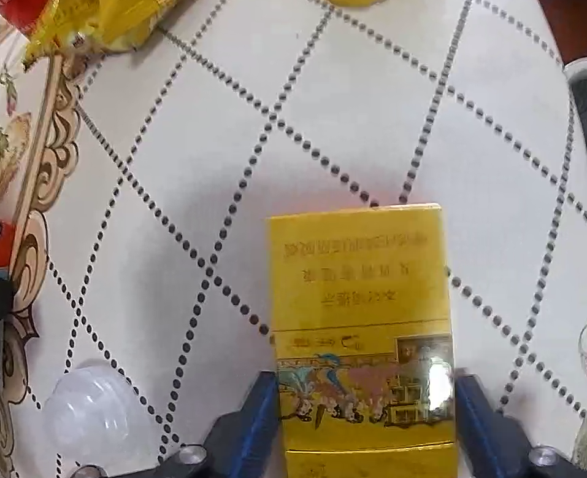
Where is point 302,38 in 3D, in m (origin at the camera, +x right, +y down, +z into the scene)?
(0.000, -0.116, 0.198)

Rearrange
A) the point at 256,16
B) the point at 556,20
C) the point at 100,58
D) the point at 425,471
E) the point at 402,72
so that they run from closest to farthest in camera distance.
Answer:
1. the point at 425,471
2. the point at 402,72
3. the point at 256,16
4. the point at 100,58
5. the point at 556,20

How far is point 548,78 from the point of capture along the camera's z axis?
6.53 inches

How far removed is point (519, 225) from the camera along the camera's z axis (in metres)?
0.16

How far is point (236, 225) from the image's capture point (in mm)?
184

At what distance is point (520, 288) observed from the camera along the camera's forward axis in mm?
151

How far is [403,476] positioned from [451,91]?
0.583 feet

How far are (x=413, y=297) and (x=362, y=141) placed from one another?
93 mm

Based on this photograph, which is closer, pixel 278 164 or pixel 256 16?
pixel 278 164

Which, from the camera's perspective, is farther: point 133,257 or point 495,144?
point 133,257

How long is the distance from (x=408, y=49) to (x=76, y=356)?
0.26 meters

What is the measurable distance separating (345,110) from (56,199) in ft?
0.62

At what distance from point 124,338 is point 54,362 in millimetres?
67

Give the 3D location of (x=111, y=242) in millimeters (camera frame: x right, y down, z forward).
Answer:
(-104, -1, 199)

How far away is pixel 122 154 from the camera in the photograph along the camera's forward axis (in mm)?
208

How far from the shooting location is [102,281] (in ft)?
0.64

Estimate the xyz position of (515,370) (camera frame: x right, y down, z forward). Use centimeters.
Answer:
(10.0, 5.9, 14.4)

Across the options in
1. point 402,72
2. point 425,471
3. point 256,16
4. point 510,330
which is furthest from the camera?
point 256,16

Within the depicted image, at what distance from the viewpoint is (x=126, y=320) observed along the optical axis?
7.43 inches

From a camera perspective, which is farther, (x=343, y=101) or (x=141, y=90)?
(x=141, y=90)

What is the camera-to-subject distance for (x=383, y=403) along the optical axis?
0.11m

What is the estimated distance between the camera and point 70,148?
0.727 ft

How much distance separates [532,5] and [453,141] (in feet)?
0.42
